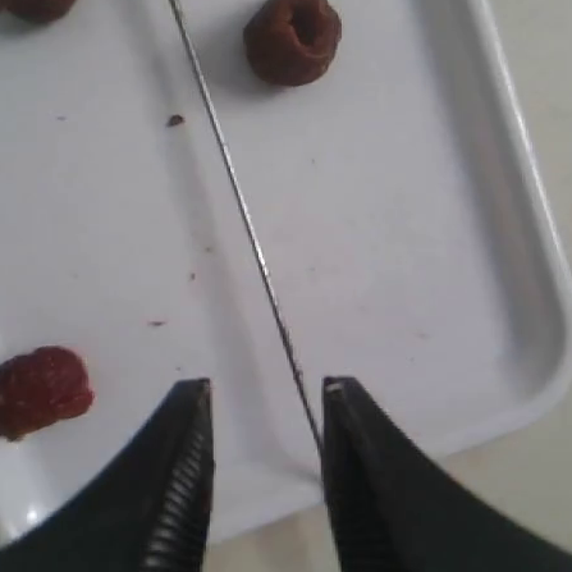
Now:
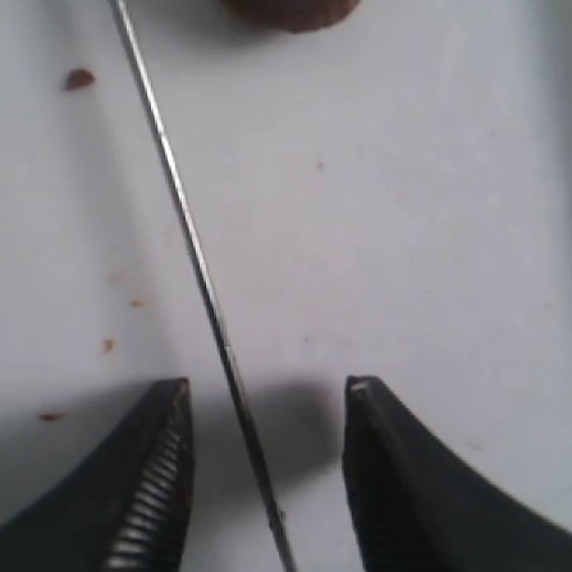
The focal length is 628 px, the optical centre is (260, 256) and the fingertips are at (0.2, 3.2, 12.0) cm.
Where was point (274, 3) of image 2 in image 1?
[281, 72]
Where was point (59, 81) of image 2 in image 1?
[162, 121]
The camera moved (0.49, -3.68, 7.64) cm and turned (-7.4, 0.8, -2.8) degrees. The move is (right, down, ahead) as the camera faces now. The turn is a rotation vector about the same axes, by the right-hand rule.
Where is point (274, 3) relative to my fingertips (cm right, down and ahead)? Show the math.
In image 1: (281, 72)
Lens distortion: small
Corrected for the turn = (281, 72) rotated by (7.4, -0.8, 2.8) degrees = (284, -19)
Disparity in y = -19 − 3 = -22 px
Pixels from centre = -19 − 256 = -275 px
Depth = (focal length × move down − pixels from centre × move ahead) ÷ disparity = (628 × (-3.68) − (-275) × 7.64) ÷ (-22) = (-2311.04 − (-2101)) ÷ (-22) = -210.04 ÷ (-22) = 9.5 cm
Right of the camera = (x − centre x) × depth ÷ focal length = (274 − 260) × 9.5 ÷ 628 = 0.2 cm
Down from the camera = (y − centre y) × depth ÷ focal length = (3 − 256) × 9.5 ÷ 628 = -3.8 cm
Offset = (right, down, depth) − fingertips = (0.2, -3.8, 9.5) − (0.2, 3.2, 12.0) = (0.0, -7.0, -2.5) cm
Would the fingertips close on that exact spot? no
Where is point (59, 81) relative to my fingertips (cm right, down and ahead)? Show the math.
In image 1: (162, 121)
Lens distortion: small
Corrected for the turn = (162, 121) rotated by (7.4, -0.8, 2.8) degrees = (158, 28)
Disparity in x = 158 − 59 = 99 px
Pixels from centre = 158 − 260 = -102 px
Depth = (focal length × move right − pixels from centre × move ahead) ÷ disparity = (628 × 0.49 − (-102) × 7.64) ÷ 99 = (307.72 − (-779.28)) ÷ 99 = 1087 ÷ 99 = 11.0 cm
Right of the camera = (x − centre x) × depth ÷ focal length = (59 − 260) × 11.0 ÷ 628 = -3.5 cm
Down from the camera = (y − centre y) × depth ÷ focal length = (81 − 256) × 11.0 ÷ 628 = -3.1 cm
Offset = (right, down, depth) − fingertips = (-3.5, -3.1, 11.0) − (0.2, 3.2, 12.0) = (-3.7, -6.3, -1.0) cm
Would the fingertips close on that exact spot? no
